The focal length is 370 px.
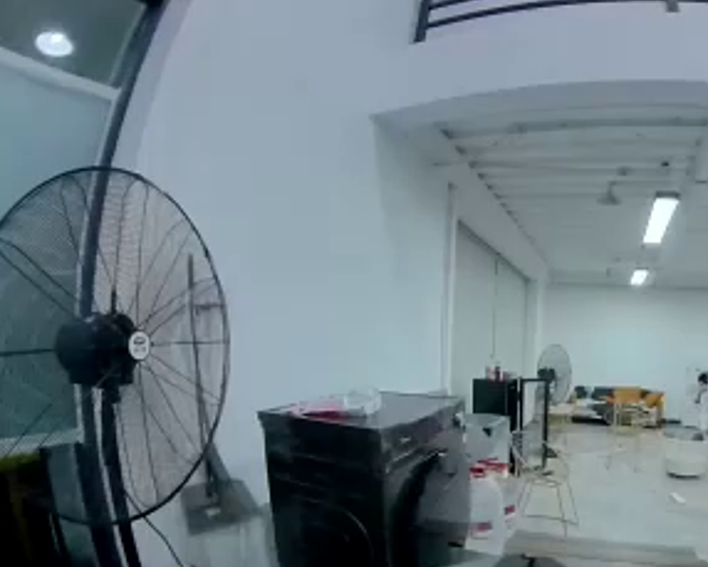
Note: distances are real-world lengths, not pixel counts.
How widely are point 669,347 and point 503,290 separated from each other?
326.2cm

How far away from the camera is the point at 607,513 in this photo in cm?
214.9

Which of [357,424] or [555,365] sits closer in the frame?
[357,424]

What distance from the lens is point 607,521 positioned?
6.673ft

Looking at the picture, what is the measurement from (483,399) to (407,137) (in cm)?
241.7

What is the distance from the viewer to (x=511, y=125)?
254.0cm

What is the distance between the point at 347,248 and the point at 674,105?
2.17m

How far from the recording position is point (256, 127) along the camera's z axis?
1.69 metres

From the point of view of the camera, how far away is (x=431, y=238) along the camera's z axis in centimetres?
299.0

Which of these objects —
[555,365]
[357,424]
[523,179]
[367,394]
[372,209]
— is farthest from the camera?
[555,365]

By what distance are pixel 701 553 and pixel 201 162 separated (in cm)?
348.9

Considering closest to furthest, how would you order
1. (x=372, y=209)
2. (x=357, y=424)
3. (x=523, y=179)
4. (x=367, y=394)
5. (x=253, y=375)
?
1. (x=357, y=424)
2. (x=367, y=394)
3. (x=253, y=375)
4. (x=372, y=209)
5. (x=523, y=179)

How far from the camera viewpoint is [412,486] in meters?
1.04

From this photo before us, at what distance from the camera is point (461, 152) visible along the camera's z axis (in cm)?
311.1

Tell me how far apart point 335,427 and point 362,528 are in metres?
0.31

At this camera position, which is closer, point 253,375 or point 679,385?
point 253,375

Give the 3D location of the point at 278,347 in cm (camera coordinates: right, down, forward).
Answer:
(-33.5, 27.1, 173.3)

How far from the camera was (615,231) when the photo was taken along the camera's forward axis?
4.07 meters

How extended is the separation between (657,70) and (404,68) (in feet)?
4.64

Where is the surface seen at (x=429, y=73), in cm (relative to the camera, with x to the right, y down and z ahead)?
(34.5, -122.9, 213.3)

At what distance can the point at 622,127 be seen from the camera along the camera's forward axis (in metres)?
2.13

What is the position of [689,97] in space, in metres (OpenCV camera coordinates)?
(1.518, -1.076, 1.345)
